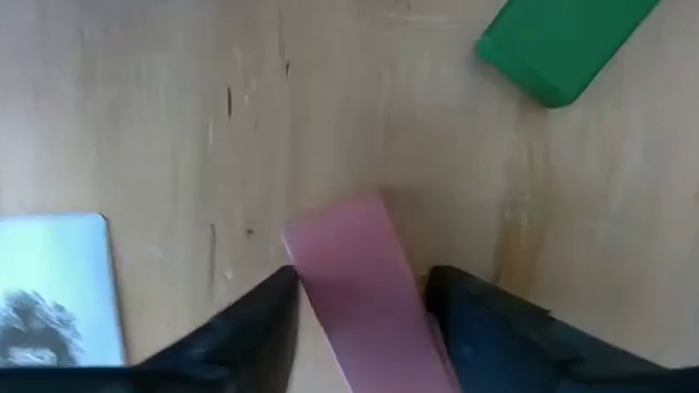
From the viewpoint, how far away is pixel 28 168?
0.103 metres

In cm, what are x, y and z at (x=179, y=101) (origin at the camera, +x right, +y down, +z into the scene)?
(-4.0, -2.2, 9.6)

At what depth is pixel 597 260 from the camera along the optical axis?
3.67 inches

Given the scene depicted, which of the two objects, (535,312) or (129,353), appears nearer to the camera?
(535,312)

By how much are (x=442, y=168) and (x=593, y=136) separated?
32 mm

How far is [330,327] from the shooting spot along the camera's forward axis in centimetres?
8.9

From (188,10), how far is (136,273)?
0.215ft

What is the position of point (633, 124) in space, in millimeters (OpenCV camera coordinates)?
(59, -15, 88)

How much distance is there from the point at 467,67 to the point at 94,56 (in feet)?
0.281

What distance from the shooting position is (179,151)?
0.323 feet

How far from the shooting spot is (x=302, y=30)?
9.1 centimetres

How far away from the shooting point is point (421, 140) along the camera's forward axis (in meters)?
0.093

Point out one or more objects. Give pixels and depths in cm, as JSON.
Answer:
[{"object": "pink block", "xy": [365, 304], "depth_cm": 8.8}]

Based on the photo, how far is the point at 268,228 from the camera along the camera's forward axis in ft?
0.326

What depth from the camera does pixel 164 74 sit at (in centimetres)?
9.6

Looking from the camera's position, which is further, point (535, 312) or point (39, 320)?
point (39, 320)

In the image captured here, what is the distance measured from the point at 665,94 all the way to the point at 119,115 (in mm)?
120
